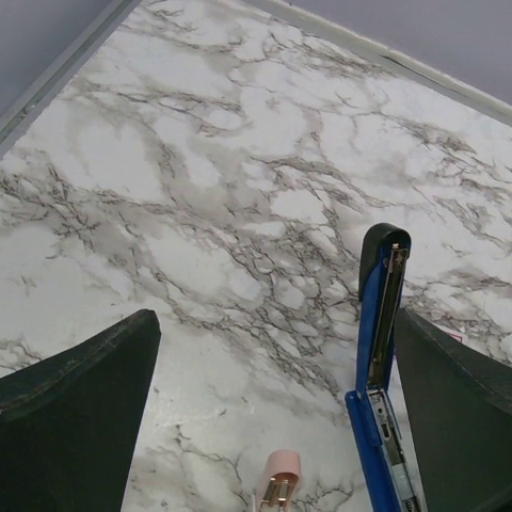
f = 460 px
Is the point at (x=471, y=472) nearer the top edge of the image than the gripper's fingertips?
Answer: no
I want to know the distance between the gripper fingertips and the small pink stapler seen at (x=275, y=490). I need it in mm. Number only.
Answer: 204
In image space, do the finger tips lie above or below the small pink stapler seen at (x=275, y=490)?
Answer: above
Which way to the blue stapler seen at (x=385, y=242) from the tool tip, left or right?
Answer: right
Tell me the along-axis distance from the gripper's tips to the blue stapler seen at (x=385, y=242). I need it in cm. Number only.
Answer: 12.9
